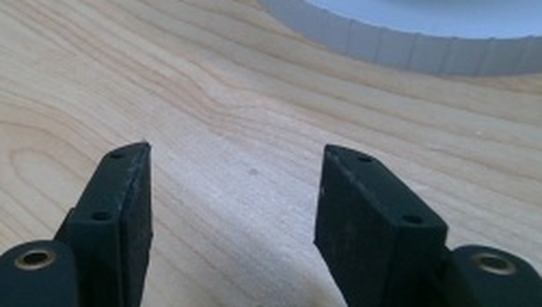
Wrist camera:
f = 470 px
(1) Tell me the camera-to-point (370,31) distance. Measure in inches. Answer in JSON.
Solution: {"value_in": 6.2}
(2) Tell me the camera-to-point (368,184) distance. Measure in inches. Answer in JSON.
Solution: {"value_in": 3.5}
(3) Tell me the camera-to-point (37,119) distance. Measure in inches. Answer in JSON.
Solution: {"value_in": 6.1}
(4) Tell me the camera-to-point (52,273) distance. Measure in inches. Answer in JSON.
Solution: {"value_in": 2.4}
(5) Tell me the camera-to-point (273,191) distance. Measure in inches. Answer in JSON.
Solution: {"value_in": 5.4}
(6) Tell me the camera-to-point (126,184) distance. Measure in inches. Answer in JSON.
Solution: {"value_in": 3.2}
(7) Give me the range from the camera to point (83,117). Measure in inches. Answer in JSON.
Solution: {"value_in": 6.1}
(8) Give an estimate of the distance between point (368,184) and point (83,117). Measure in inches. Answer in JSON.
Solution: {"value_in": 4.2}
